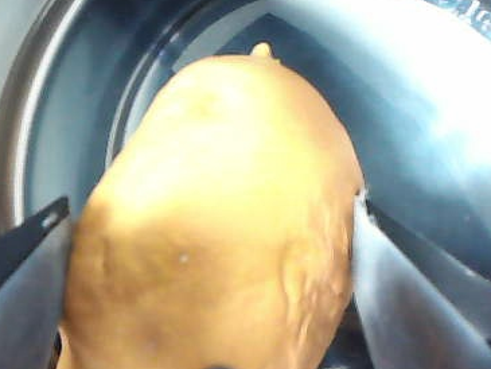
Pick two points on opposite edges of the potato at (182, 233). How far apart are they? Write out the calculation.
Real size: about 5.7 cm
Endpoints: (78, 222), (353, 253)
Size in the image = sqrt((353 - 78)^2 + (253 - 222)^2) = 277 px
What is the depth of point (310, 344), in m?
0.115
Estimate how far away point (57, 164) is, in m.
0.180
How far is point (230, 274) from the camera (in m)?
0.109
